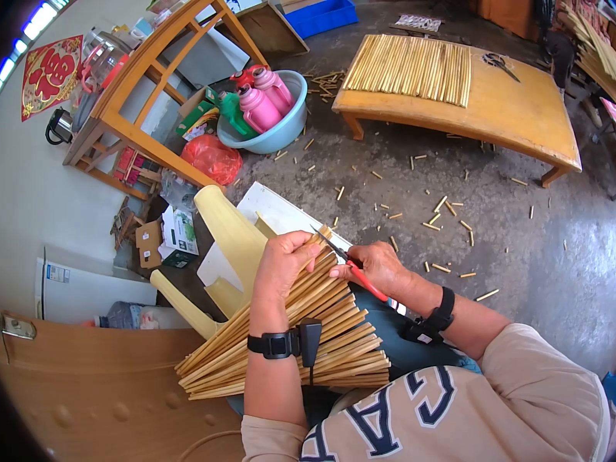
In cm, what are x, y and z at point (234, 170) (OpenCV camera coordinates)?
(-37.0, -29.7, 111.4)

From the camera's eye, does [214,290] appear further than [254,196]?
No

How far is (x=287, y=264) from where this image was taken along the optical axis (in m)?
0.300

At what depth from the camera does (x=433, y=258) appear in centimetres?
73.6

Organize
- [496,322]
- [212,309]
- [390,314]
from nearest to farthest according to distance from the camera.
[496,322], [390,314], [212,309]

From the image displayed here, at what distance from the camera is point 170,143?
1683 millimetres

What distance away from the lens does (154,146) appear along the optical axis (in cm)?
70.9

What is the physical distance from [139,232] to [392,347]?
4.198 ft

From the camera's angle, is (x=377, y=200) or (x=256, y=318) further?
(x=377, y=200)

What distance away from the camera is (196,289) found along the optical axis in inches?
42.49

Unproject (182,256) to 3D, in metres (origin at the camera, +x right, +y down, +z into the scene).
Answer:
(-0.619, 0.123, 1.046)

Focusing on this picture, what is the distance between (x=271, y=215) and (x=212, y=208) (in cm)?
28.2

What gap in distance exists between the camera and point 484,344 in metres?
0.248

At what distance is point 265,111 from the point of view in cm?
89.8

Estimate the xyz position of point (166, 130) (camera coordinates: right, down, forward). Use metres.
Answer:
(-1.210, -0.832, 1.599)

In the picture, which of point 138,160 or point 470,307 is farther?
point 138,160

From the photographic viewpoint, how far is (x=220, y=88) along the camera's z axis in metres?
1.540

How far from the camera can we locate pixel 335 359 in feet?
1.038

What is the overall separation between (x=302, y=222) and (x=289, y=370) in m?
0.466

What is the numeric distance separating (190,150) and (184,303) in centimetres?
76.2

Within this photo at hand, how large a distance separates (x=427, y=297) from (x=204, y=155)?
3.366 feet

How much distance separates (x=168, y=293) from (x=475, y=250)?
0.939 metres

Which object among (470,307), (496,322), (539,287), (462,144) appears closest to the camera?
(496,322)
